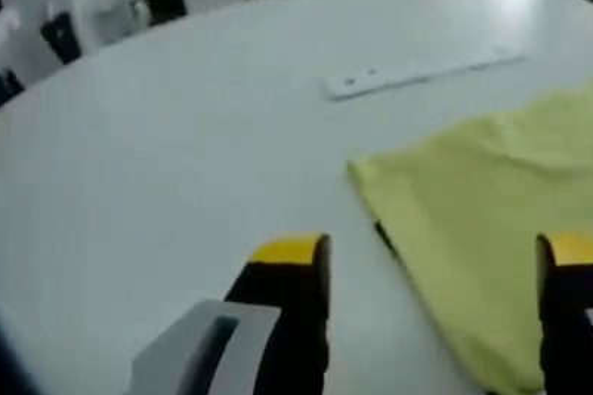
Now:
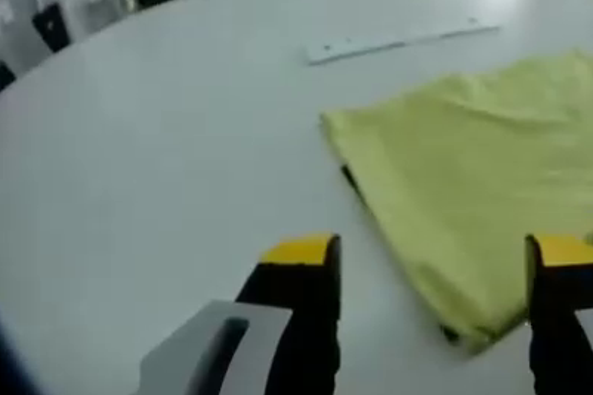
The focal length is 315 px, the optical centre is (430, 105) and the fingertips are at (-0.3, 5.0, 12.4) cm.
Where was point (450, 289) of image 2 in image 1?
[491, 353]
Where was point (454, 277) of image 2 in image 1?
[494, 341]
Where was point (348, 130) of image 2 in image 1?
[377, 181]
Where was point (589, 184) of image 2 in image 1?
out of view
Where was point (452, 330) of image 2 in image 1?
[491, 390]
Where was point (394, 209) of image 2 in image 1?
[430, 269]
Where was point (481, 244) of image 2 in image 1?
[518, 304]
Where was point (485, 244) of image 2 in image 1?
[523, 305]
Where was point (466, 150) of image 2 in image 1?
[497, 198]
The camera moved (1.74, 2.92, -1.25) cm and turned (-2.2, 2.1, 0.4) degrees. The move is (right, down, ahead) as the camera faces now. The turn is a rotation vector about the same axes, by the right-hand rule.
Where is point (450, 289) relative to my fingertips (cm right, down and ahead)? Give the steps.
In image 1: (491, 353)
Lens distortion: too large to triangulate
Depth ≈ 15.0 cm
Right of the camera ≈ 1.1 cm
Down from the camera ≈ 10.0 cm
From the fingertips = (right, down, depth) − fingertips = (1.1, 10.0, 15.0) − (-0.3, 5.0, 12.4) = (1.4, 5.0, 2.6) cm
Between the fingers? no
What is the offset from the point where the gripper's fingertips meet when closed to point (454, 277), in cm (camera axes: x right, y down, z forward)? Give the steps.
In image 1: (494, 341)
Lens distortion: too large to triangulate
Depth ≈ 15.9 cm
Right of the camera ≈ 1.4 cm
Down from the camera ≈ 9.7 cm
From the fingertips = (right, down, depth) − fingertips = (1.4, 9.7, 15.9) − (-0.3, 5.0, 12.4) = (1.7, 4.7, 3.5) cm
Between the fingers? no
